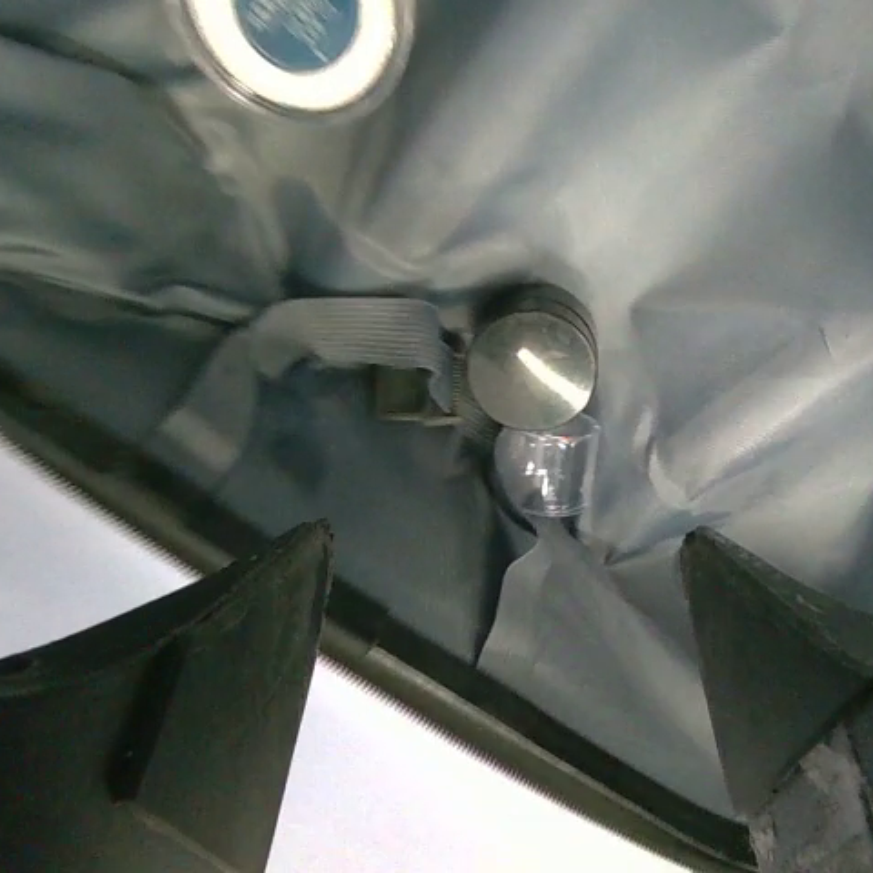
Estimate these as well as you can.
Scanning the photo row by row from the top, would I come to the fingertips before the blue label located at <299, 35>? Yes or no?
no
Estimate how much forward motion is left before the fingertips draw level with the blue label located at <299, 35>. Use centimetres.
12.7
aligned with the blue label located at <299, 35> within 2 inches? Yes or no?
no
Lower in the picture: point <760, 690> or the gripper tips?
point <760, 690>
